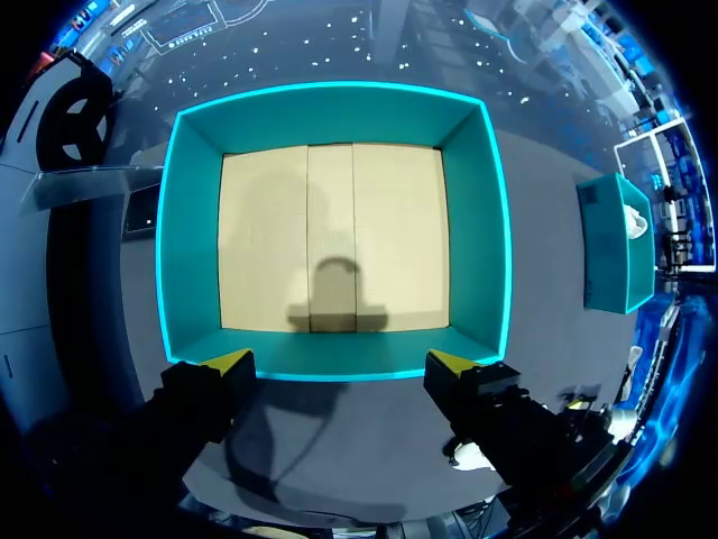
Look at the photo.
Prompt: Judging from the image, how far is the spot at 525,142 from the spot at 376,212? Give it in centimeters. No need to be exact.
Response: About 38 centimeters, straight-line.

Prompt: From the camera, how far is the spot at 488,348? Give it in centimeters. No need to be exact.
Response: Depth: 23 centimeters.

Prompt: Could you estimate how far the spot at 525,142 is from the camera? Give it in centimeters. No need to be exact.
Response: The spot at 525,142 sits about 34 centimeters away.

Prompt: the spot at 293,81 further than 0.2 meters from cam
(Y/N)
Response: Y

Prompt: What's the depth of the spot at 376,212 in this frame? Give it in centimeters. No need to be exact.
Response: 33 centimeters, roughly.

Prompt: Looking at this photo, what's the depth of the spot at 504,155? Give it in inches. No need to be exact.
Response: Maybe 14 inches.

